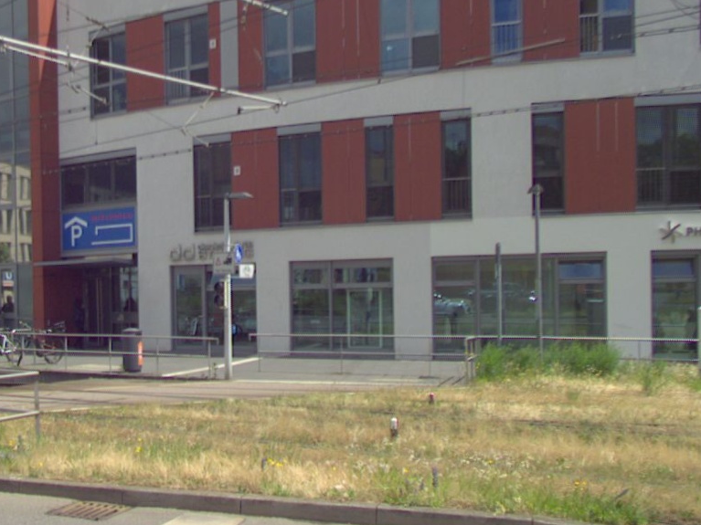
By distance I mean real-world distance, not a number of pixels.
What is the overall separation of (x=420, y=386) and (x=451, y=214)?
340 inches

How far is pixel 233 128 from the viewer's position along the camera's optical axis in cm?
2776

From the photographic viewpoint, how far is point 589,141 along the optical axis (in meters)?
26.1

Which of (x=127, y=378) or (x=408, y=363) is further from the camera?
(x=408, y=363)

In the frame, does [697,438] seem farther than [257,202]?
No

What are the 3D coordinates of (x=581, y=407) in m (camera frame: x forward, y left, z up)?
(14.84, -3.34, -2.14)

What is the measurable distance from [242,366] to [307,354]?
2.97 meters

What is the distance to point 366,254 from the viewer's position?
1049 inches

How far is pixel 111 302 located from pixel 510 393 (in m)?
23.6

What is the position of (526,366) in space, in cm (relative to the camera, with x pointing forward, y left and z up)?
(2019, -348, -211)

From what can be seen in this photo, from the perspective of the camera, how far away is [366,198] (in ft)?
87.9

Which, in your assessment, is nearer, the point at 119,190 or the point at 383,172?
the point at 383,172

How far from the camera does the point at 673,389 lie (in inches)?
703

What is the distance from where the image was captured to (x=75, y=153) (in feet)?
99.1

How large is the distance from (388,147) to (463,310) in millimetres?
4832

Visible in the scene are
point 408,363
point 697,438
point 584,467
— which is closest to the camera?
point 584,467

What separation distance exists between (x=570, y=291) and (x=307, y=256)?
698 centimetres

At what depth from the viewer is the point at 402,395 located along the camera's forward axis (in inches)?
641

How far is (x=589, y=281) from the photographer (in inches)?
1031

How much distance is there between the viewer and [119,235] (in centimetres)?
2923

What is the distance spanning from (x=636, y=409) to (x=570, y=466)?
495 centimetres

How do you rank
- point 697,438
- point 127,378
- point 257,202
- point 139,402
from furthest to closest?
point 257,202 → point 127,378 → point 139,402 → point 697,438

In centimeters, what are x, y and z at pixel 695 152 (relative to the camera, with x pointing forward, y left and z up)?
(2619, -844, 268)
